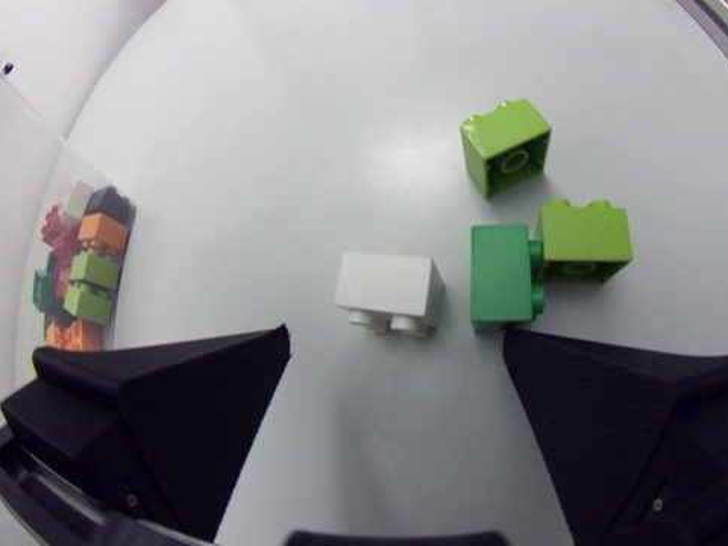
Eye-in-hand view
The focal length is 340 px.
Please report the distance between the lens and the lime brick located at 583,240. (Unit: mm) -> 93 mm
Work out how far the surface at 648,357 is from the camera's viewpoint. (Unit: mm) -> 50 mm
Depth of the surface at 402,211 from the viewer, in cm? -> 15.2 cm
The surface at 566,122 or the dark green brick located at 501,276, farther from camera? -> the surface at 566,122
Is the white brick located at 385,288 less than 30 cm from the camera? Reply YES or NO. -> YES
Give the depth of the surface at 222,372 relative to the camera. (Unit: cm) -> 7.0 cm
